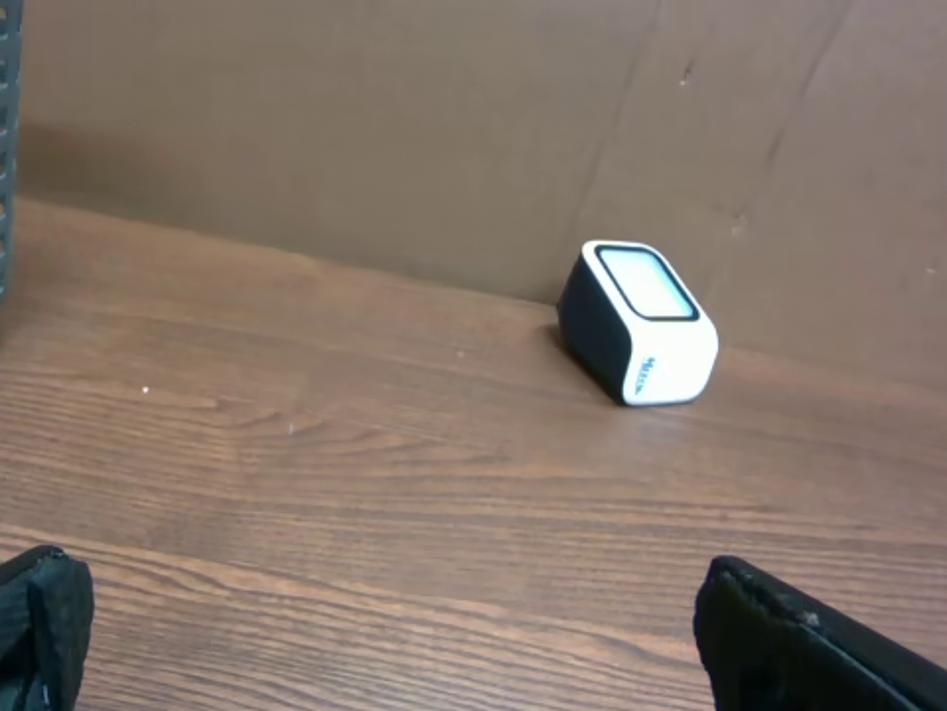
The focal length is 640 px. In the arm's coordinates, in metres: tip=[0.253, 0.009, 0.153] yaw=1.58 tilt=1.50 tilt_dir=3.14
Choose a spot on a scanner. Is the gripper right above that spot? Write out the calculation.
Scanner: pixel (640, 322)
Going straight down, the gripper lands: below the picture
Offset right in the picture ≈ 0.212 m
Offset up in the picture ≈ 0.359 m
Picture right, in the arm's axes = (cos(yaw), sin(yaw)) = (cos(1.58), sin(1.58)) = (-0.009, 1.000)
Picture up, in the arm's axes = (-sin(yaw), cos(yaw)) = (-1.000, -0.009)
Move = offset right * picture right + offset up * picture up = 0.212 * (-0.009, 1.000) + 0.359 * (-1.000, -0.009) = (-0.361, 0.209) m
Target = tip + move = (0.253, 0.009) + (-0.361, 0.209) = (-0.108, 0.218) m
Distance to move = sqrt((-0.361)^2 + 0.209^2) = 0.417 m
Lined up (within 0.02 m)? 0.417 >= 0.02, so no
